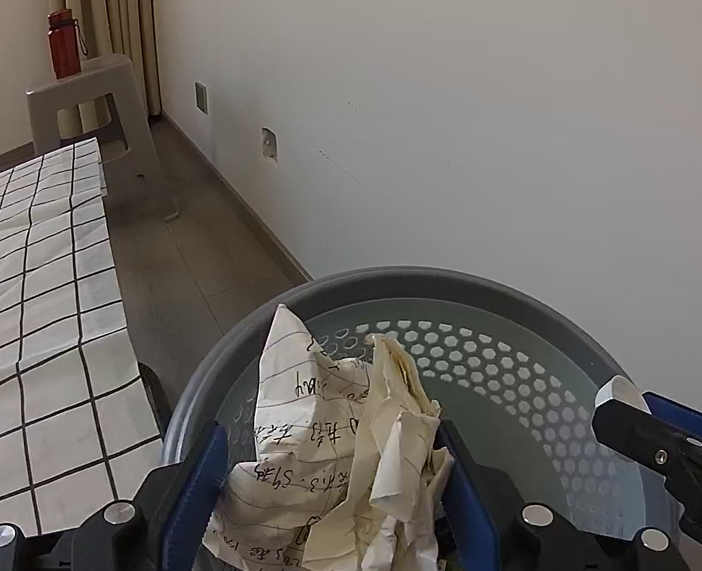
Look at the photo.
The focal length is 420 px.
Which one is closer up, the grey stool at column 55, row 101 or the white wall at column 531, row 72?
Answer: The white wall.
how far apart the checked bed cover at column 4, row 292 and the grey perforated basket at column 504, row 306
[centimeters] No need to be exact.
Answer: About 37 cm.
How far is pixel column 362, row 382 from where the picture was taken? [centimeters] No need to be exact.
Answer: About 11 cm.
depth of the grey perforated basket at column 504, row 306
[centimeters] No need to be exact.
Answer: About 26 cm.
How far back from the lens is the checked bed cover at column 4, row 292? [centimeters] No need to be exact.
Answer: About 25 cm.
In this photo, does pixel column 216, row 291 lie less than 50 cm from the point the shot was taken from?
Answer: Nope.
